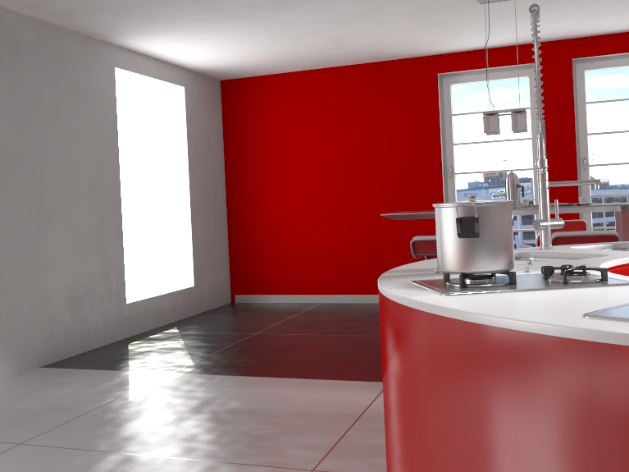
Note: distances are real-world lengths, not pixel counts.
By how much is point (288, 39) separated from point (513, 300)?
213 inches

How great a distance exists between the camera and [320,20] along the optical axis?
5.92 metres

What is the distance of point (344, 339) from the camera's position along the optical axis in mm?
5925

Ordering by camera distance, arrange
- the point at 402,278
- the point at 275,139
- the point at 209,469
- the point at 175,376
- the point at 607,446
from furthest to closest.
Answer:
the point at 275,139, the point at 175,376, the point at 209,469, the point at 402,278, the point at 607,446

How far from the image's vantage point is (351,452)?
10.7 feet

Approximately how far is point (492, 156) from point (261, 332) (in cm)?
310

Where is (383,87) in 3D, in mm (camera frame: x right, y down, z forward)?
(737, -1594, 7805)

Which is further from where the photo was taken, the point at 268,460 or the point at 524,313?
the point at 268,460

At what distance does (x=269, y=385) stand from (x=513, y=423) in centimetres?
330

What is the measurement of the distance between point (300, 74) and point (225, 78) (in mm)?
885

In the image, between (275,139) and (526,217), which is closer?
(526,217)

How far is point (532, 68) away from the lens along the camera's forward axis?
24.4 feet

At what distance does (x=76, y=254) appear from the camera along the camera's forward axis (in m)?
5.73

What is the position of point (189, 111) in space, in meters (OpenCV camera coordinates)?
(-1.33, -1.32, 7.63)

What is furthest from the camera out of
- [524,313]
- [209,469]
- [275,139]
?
[275,139]

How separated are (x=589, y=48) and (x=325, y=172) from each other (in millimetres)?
2926

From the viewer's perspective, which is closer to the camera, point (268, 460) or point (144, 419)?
point (268, 460)

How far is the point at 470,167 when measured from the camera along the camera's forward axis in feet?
25.3

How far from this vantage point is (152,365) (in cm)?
520

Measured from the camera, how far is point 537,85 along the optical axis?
2684 millimetres

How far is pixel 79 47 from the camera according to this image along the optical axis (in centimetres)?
582

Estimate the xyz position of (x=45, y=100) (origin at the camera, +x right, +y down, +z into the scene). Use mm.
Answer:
(-2048, -1029, 5401)

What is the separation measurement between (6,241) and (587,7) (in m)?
4.90
